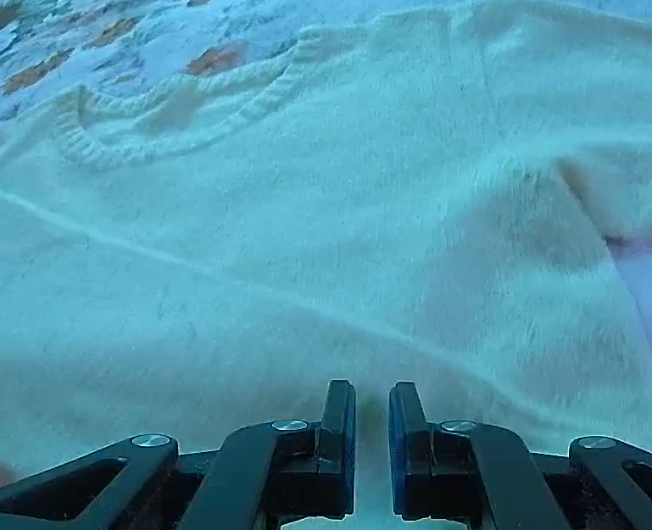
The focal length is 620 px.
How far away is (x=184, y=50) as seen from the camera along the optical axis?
15.50 inches

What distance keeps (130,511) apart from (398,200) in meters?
0.182

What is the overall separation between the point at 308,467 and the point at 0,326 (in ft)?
0.675

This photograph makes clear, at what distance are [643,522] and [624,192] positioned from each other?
0.175 m

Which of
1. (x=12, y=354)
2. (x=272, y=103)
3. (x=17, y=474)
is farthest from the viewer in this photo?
(x=272, y=103)

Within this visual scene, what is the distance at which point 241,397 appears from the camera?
7.65 inches

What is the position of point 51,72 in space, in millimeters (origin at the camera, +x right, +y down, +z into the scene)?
(-210, -143, 434)

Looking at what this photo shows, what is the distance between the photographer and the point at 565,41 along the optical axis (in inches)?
11.44

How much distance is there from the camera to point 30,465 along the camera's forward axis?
194mm

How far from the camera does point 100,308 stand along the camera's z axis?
0.784 feet

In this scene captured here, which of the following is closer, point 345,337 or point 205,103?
point 345,337

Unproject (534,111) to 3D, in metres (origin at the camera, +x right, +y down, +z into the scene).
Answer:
(0.089, -0.066, 0.257)

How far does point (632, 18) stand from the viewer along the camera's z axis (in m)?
0.285

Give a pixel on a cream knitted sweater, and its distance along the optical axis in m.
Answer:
(339, 202), 0.247 m

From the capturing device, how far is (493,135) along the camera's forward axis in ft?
0.823

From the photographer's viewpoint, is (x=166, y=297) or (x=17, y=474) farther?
(x=166, y=297)

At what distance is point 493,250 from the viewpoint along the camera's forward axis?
20.6 cm
